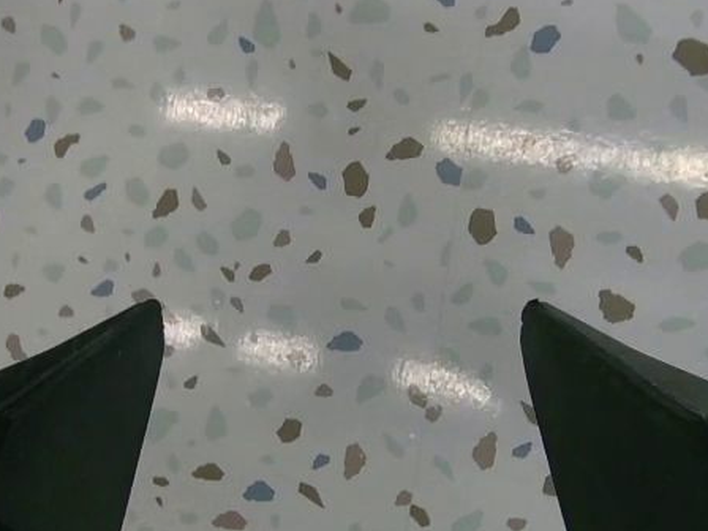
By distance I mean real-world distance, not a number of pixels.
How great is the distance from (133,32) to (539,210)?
0.809 ft

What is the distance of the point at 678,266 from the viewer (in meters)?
0.308

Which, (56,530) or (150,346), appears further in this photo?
(150,346)

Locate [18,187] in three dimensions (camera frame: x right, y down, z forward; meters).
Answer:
(-0.204, -0.048, 0.371)

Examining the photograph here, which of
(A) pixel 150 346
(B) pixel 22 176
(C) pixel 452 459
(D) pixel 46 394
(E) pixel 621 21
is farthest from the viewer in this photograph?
(B) pixel 22 176

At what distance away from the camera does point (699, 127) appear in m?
0.300

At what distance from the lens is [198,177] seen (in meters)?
0.349

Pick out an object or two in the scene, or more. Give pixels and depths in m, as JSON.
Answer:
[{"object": "speckled table", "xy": [350, 45], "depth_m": 0.326}]

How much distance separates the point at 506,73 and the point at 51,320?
299 millimetres

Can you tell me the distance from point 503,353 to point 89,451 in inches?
9.97

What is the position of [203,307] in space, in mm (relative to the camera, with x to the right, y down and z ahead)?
(-86, 24, 356)

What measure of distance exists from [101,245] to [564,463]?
1.022ft

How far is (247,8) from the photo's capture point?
335 millimetres

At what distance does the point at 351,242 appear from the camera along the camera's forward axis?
0.337 m

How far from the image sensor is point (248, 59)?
1.106ft

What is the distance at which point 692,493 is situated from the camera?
0.078 metres

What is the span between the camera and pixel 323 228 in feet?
1.111

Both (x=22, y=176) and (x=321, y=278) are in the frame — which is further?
(x=22, y=176)
